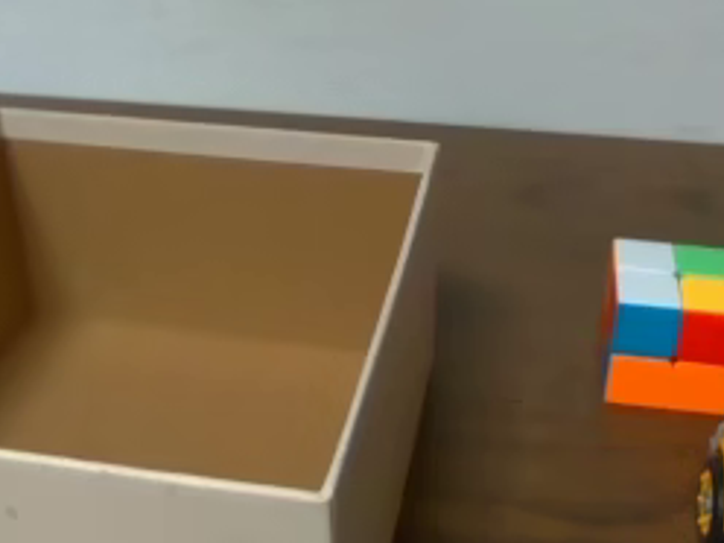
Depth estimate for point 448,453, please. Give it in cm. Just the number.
36.0

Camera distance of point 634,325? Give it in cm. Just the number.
36.1

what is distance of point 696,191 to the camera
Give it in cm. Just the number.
53.6

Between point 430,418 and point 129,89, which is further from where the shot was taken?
point 129,89

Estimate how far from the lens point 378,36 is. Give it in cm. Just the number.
57.9

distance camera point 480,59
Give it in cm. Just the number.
57.4

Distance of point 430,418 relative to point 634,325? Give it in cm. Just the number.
8.7

